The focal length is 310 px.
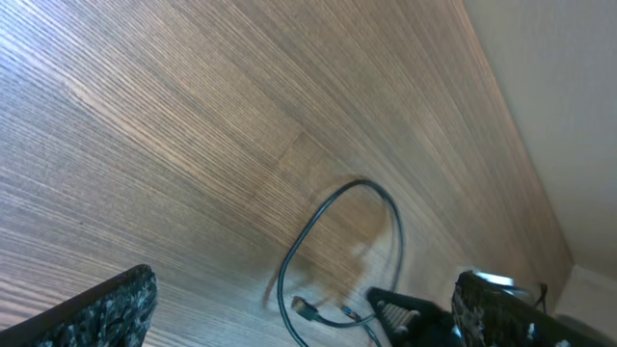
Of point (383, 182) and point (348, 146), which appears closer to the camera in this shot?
point (348, 146)

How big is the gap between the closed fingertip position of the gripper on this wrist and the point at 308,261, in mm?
259

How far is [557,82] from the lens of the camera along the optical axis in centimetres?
43.3

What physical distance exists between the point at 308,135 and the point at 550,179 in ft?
1.893

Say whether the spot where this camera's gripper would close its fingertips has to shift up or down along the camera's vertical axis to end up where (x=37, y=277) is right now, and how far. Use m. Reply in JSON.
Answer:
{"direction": "down", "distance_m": 0.039}

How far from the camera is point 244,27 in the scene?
0.867 feet

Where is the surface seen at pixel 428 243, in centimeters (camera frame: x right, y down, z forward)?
(17.8, 10.3, 46.6)

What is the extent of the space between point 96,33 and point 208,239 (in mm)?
178

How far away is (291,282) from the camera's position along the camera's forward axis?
0.340 meters

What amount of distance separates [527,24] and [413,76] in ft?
0.529

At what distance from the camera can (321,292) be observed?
0.367 meters

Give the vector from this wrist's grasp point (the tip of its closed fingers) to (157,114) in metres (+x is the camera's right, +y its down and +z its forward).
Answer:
(-0.116, -0.080, 0.145)

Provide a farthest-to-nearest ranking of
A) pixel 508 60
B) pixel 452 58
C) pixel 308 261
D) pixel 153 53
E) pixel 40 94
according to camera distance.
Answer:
pixel 508 60, pixel 452 58, pixel 308 261, pixel 153 53, pixel 40 94

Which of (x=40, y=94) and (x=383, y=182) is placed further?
(x=383, y=182)

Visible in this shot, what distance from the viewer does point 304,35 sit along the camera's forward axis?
0.969 feet

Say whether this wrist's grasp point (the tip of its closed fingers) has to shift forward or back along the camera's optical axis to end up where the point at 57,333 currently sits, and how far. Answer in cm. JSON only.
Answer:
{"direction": "back", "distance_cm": 3.6}

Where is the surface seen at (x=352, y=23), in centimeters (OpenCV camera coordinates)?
(4.5, -15.6, 32.2)

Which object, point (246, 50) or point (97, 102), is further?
point (246, 50)

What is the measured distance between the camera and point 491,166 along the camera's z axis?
52.4cm

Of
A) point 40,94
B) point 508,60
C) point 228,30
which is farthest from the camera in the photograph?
point 508,60

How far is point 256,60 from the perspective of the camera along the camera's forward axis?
276 millimetres

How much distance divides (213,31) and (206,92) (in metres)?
0.049

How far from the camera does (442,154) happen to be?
0.444 m

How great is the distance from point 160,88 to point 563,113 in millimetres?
554

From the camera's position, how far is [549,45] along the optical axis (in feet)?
1.298

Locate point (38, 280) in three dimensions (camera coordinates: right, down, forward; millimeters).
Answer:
(-192, 75, 218)

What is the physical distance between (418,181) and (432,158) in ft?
0.128
